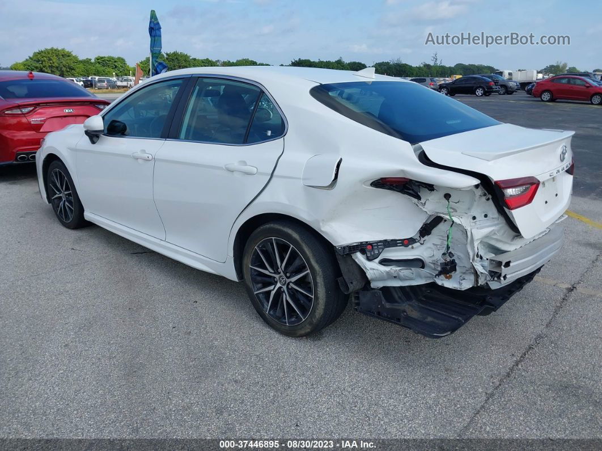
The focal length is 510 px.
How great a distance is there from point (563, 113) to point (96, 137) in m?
19.6

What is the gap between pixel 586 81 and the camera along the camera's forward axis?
84.0ft

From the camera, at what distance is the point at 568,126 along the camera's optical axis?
15164 millimetres

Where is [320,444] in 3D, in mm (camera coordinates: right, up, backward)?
(92, -1032, -2395)

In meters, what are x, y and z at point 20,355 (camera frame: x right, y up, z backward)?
(-1.72, -0.80, -3.11)

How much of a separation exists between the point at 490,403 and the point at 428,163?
1.29 meters

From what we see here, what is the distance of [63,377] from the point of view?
2.89m

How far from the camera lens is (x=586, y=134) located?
13148 mm

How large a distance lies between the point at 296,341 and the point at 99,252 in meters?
2.50

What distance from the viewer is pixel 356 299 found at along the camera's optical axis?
294 cm

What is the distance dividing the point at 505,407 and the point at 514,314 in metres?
1.13

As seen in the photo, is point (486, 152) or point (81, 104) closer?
point (486, 152)

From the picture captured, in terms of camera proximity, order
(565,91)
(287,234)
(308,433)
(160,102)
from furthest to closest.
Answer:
(565,91)
(160,102)
(287,234)
(308,433)

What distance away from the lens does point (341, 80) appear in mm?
3438

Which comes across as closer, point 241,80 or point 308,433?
point 308,433

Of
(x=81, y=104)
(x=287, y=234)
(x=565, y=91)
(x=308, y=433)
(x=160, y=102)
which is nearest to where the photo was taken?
(x=308, y=433)

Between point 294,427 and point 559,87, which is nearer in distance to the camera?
point 294,427

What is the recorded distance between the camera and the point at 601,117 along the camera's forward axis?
1802cm

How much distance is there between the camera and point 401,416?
8.38 feet

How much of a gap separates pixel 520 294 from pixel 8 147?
6738 mm

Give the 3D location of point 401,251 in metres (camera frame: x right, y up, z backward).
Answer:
(0.54, -0.14, -2.74)

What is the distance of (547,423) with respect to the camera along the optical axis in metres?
2.47

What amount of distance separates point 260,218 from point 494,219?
56.4 inches
